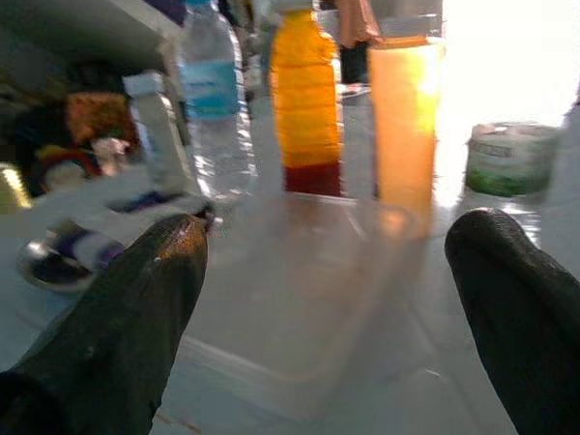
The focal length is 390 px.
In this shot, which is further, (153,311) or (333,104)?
(333,104)

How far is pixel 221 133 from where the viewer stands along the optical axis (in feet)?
1.299

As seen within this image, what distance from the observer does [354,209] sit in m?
0.331

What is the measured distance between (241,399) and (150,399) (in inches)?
5.92

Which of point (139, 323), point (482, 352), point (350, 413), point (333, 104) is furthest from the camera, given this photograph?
point (333, 104)

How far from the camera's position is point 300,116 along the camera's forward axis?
13.30 inches

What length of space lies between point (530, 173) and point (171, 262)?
0.266 m

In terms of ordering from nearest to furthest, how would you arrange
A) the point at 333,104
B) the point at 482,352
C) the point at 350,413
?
1. the point at 482,352
2. the point at 350,413
3. the point at 333,104

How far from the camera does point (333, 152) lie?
0.352 metres

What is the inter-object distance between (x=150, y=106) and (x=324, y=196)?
23.3 cm

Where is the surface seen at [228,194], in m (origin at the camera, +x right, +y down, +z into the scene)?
(-0.064, -0.023, 0.406)

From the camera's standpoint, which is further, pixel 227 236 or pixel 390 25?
pixel 227 236

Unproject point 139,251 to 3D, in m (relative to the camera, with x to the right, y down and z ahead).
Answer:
(-0.029, 0.007, 0.075)

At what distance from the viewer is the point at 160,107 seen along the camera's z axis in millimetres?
443

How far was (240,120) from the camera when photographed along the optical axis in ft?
1.299

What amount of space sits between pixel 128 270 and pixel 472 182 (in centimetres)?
29.3

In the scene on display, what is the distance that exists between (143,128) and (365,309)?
0.341 m

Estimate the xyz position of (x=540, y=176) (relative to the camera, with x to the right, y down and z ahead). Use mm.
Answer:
(171, -28, 263)

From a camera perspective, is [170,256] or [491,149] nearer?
[170,256]

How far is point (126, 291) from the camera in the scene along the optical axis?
0.065 metres

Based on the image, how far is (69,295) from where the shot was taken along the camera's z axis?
12.30 inches

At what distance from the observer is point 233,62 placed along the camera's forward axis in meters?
0.371
